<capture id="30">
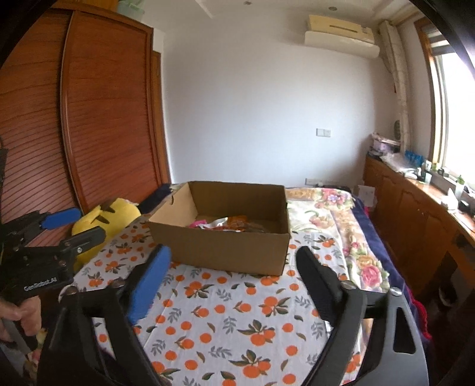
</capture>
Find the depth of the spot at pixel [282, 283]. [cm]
~35.1 cm.

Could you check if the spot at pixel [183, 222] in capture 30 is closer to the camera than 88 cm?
Yes.

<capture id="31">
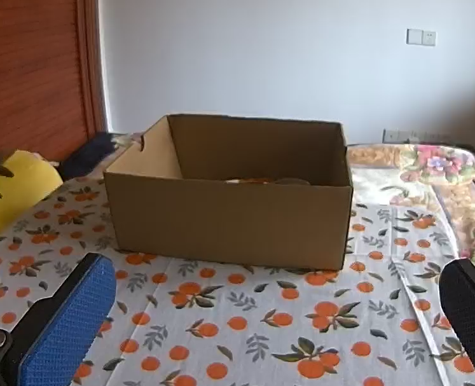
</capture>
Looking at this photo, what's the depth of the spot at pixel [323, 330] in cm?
~39.4 cm.

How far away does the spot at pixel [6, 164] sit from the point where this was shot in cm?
~79.2 cm.

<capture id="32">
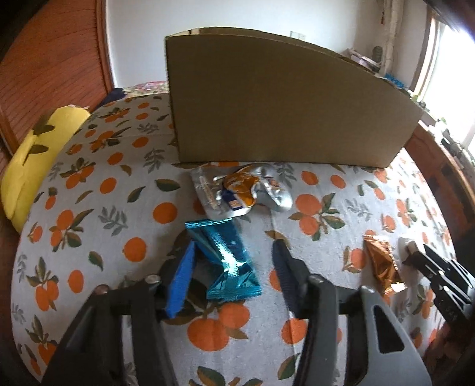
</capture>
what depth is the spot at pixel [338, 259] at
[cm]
~13.0 cm.

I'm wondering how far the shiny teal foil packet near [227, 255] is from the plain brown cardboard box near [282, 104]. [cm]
~12.0 cm.

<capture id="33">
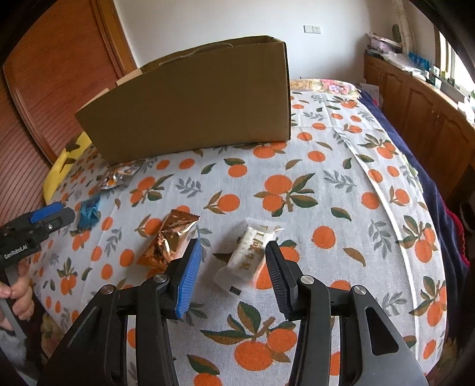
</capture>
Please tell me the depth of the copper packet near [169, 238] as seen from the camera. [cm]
~14.5 cm.

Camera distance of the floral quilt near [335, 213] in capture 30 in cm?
~103.8 cm.

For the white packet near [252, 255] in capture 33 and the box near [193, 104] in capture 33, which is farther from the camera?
The box.

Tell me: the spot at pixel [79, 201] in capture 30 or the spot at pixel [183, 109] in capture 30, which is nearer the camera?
The spot at pixel [79, 201] in capture 30.

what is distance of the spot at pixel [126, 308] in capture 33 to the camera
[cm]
~5.6 cm.

